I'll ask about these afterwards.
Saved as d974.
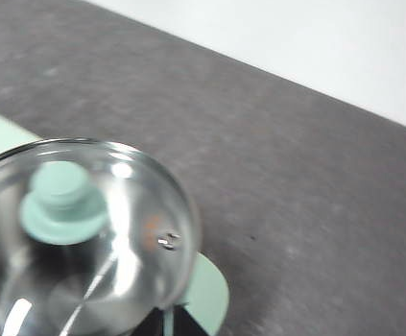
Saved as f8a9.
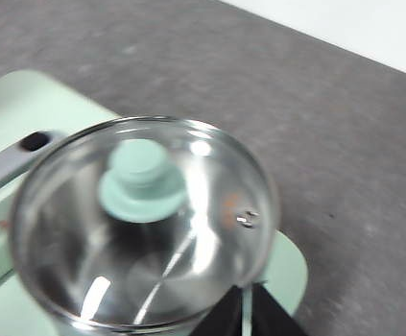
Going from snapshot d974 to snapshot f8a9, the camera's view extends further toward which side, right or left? left
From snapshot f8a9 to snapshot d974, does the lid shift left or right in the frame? left
